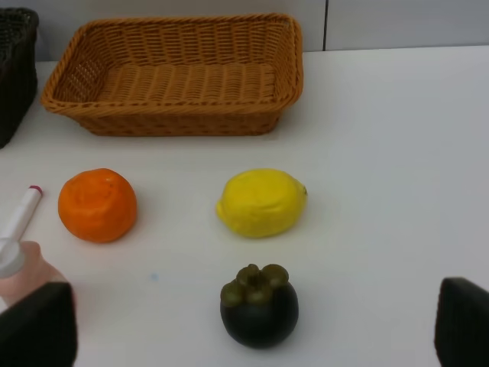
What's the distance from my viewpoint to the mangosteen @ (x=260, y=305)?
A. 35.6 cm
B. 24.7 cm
A. 35.6 cm
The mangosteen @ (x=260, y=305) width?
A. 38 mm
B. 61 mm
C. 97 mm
B. 61 mm
